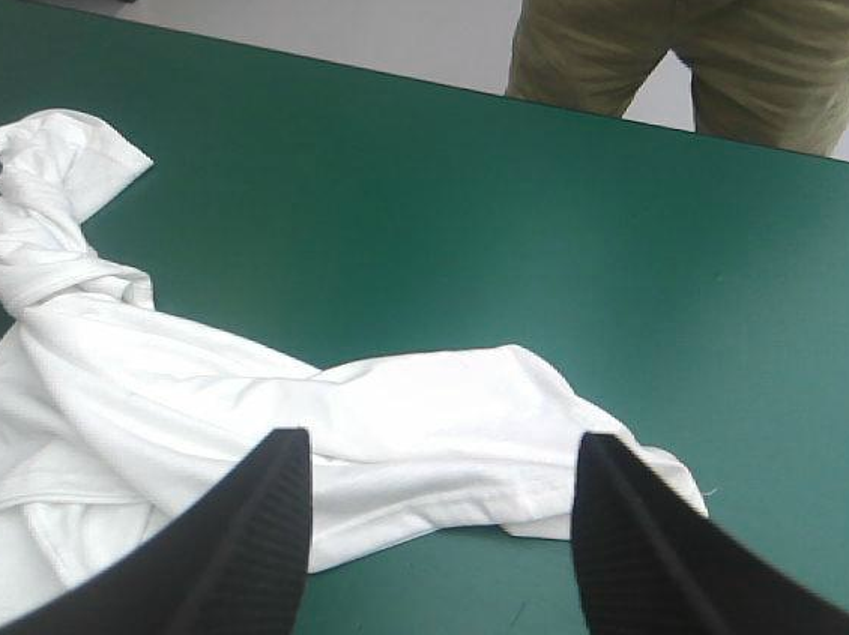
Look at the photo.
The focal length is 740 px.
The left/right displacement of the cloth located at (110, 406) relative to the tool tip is 21 centimetres to the left.
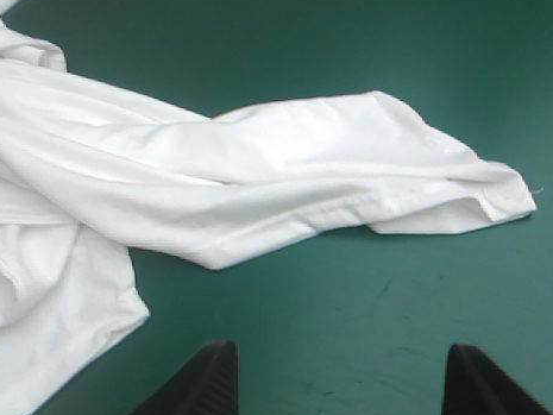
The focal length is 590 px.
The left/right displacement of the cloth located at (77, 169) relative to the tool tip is 20 centimetres to the left.
